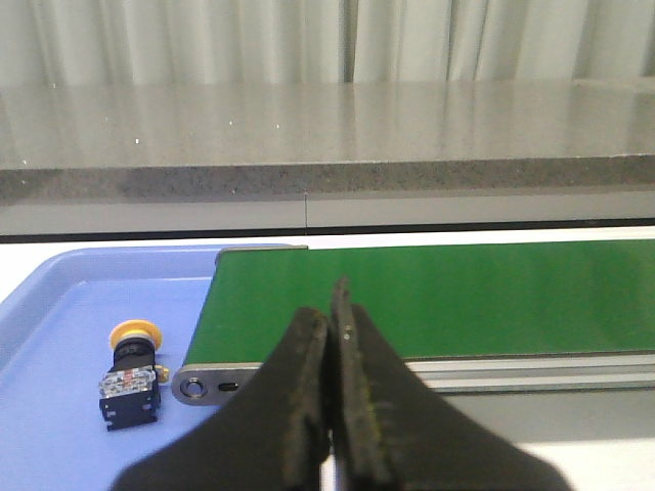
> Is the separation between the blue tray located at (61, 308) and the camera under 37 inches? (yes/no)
yes
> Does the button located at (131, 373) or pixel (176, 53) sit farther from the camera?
pixel (176, 53)
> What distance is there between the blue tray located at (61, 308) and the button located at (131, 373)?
6.9 inches
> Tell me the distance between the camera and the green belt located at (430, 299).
14.4 inches
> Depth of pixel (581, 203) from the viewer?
24.4 inches
